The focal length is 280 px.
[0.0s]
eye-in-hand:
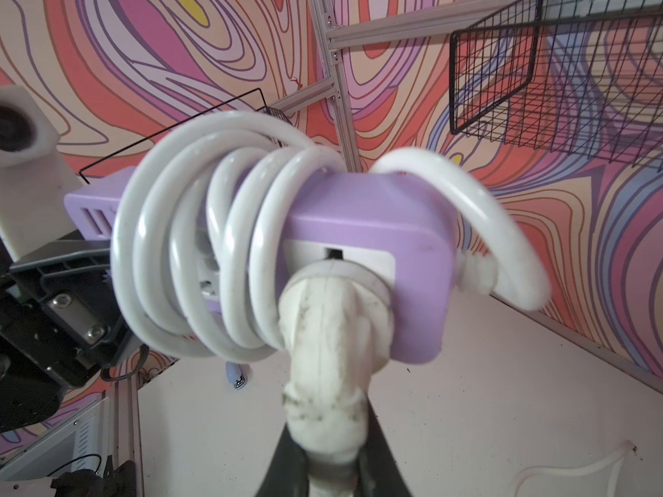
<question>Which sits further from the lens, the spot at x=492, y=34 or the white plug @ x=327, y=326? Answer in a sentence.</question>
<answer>The spot at x=492, y=34 is more distant.</answer>
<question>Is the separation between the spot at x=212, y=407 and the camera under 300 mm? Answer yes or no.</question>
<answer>No</answer>
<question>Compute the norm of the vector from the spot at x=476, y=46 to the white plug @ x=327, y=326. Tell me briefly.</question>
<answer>Roughly 519 mm in a straight line.</answer>
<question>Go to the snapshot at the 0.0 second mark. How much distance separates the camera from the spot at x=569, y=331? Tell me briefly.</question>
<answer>494 mm.</answer>
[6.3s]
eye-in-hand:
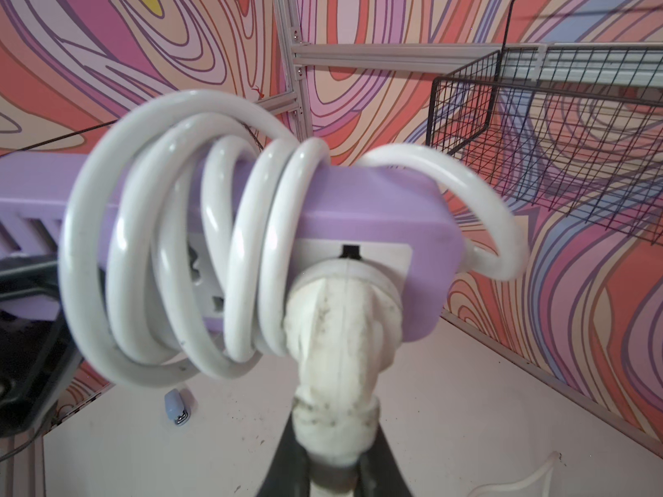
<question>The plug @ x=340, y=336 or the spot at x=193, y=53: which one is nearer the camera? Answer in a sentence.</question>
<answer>The plug @ x=340, y=336 is nearer the lens.</answer>
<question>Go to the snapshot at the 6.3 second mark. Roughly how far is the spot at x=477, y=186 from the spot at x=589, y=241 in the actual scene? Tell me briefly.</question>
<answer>Approximately 460 mm.</answer>
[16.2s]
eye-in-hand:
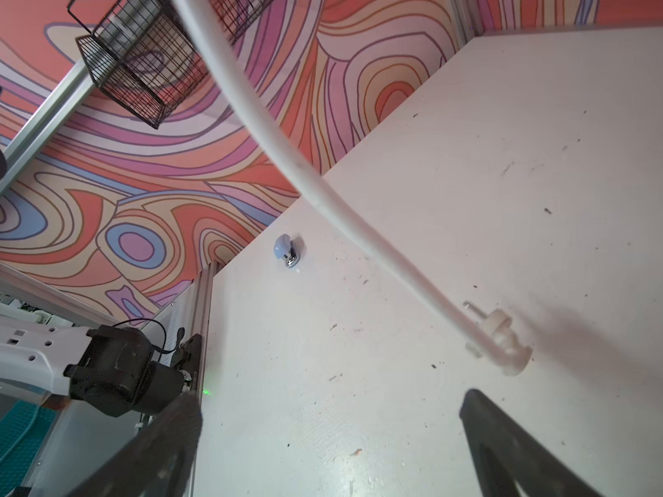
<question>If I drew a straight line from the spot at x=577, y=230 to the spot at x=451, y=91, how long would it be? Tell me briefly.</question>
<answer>Around 331 mm, point to point.</answer>
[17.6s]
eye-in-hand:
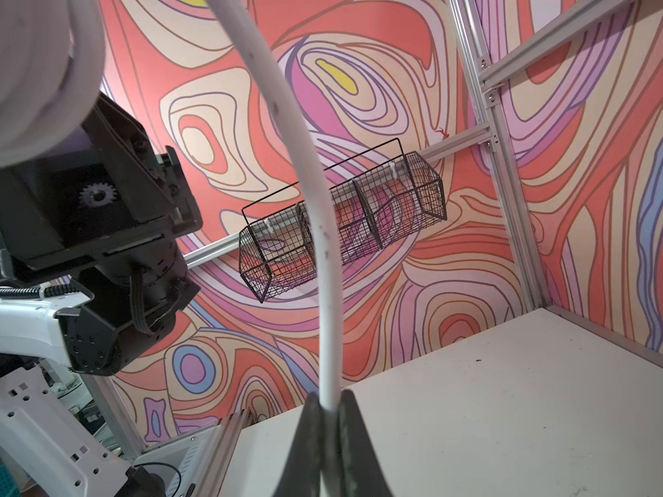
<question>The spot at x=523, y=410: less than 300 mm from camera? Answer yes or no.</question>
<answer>No</answer>
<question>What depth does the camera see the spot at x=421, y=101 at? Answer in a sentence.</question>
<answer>It's roughly 583 mm from the lens.</answer>
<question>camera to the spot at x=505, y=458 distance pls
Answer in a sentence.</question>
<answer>That's 357 mm.</answer>
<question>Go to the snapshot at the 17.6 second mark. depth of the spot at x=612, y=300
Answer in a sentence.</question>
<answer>It's 474 mm away.</answer>
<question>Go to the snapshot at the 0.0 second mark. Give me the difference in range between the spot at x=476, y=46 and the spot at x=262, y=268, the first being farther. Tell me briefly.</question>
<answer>345 mm.</answer>
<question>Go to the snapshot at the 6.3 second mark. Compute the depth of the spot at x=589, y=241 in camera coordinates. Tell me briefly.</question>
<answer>402 mm or so.</answer>
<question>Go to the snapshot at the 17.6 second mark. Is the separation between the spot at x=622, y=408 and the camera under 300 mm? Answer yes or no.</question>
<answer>No</answer>
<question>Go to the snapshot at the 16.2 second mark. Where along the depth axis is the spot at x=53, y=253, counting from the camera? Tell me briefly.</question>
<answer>Estimated at 567 mm.</answer>
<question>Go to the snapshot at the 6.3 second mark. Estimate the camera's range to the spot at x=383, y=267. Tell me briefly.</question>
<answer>About 79 mm.</answer>
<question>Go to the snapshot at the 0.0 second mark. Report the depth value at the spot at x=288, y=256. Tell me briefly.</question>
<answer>About 88 mm.</answer>
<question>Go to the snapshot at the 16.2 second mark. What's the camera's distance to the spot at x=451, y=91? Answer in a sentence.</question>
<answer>The spot at x=451, y=91 sits about 472 mm away.</answer>
